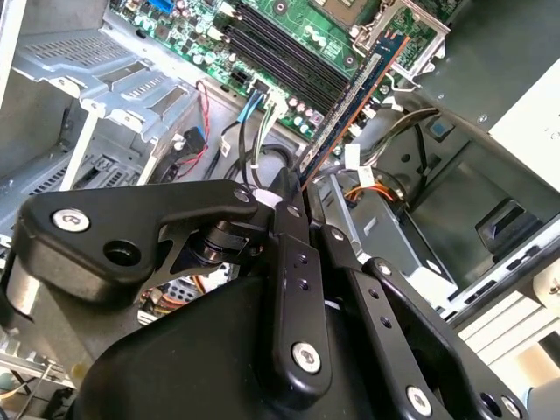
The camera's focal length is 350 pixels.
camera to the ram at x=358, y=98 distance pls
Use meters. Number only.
0.136
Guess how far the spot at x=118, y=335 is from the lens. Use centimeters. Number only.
6.6
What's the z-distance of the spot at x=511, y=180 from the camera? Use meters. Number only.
0.293
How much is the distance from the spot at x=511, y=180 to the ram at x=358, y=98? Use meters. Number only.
0.230
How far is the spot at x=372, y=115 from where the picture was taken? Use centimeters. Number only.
31.7
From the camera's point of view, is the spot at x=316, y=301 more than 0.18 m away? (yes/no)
no
